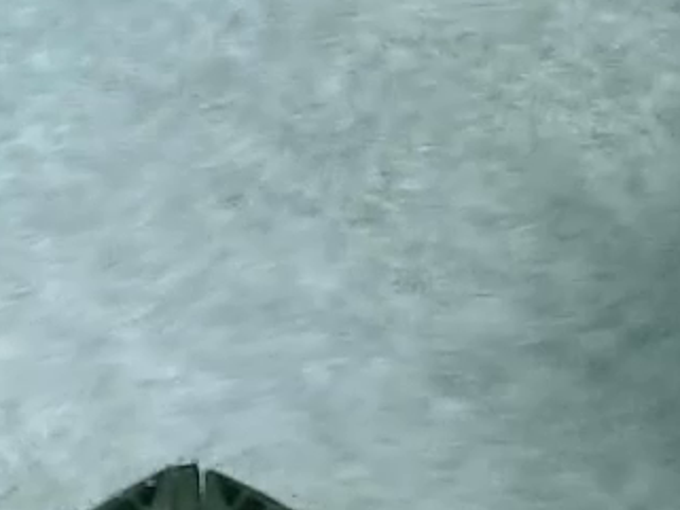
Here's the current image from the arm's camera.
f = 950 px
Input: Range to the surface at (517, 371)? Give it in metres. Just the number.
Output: 0.274
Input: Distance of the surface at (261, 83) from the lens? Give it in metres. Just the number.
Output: 0.284
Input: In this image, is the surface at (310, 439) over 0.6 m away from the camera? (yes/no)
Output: No.
